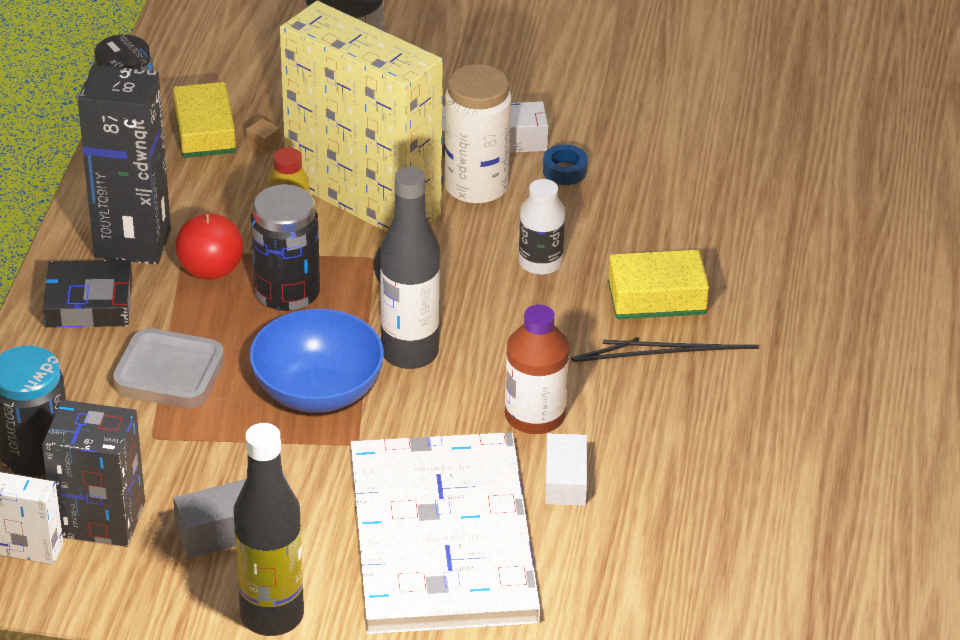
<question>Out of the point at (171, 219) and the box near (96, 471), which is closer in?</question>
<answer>The box near (96, 471)</answer>
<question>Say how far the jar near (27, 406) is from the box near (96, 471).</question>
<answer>Around 0.4 feet</answer>
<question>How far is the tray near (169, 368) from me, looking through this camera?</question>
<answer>Around 8.8 feet</answer>
